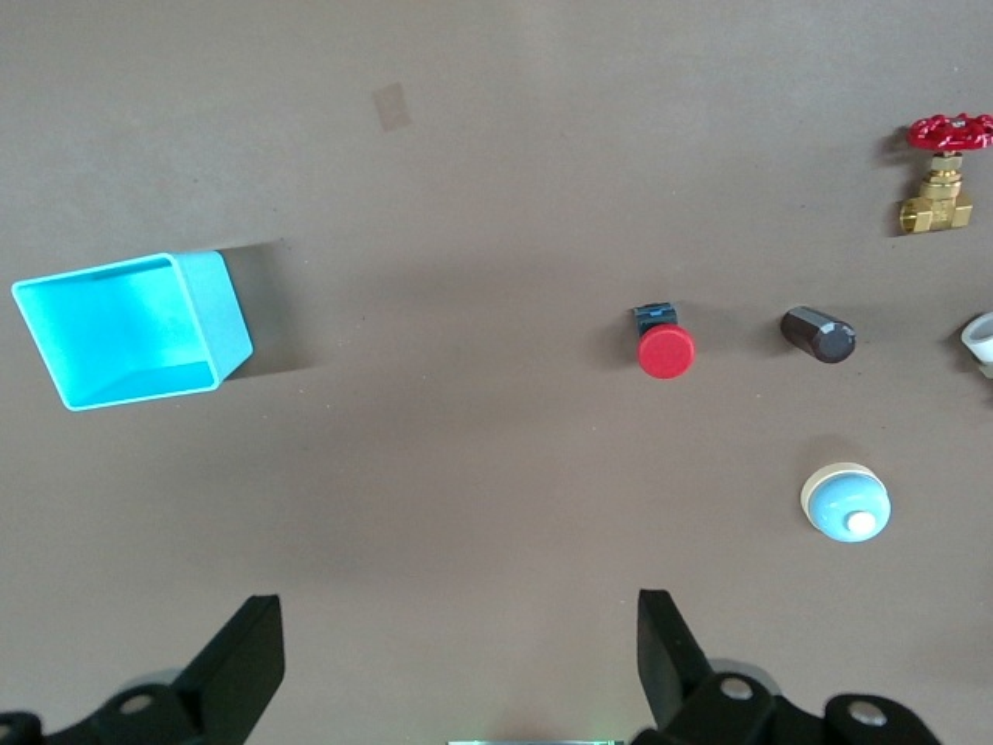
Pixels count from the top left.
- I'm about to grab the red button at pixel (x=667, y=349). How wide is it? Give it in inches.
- I'd put it at 1.5 inches.
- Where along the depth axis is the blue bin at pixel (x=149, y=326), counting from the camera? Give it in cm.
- The depth is 53.6 centimeters.
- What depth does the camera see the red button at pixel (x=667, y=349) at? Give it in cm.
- Estimated at 40.4 centimeters.
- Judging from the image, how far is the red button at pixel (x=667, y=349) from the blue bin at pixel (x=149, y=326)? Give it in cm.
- It comes to 44.8 centimeters.
